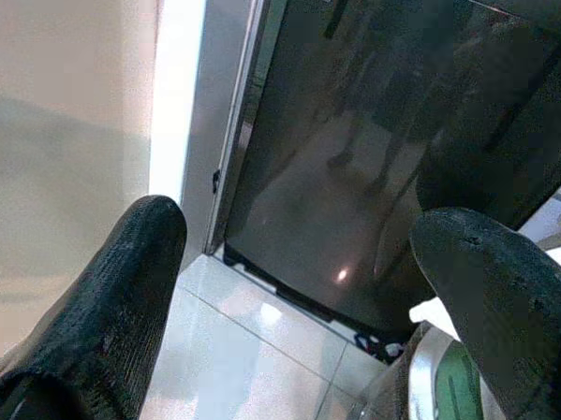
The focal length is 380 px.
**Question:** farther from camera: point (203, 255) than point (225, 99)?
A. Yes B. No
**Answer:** A. Yes

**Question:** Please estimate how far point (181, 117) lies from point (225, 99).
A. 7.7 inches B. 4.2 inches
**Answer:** B. 4.2 inches

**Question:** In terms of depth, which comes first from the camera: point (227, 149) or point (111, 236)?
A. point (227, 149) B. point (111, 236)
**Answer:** B. point (111, 236)

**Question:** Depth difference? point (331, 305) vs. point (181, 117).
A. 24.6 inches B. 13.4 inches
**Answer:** B. 13.4 inches

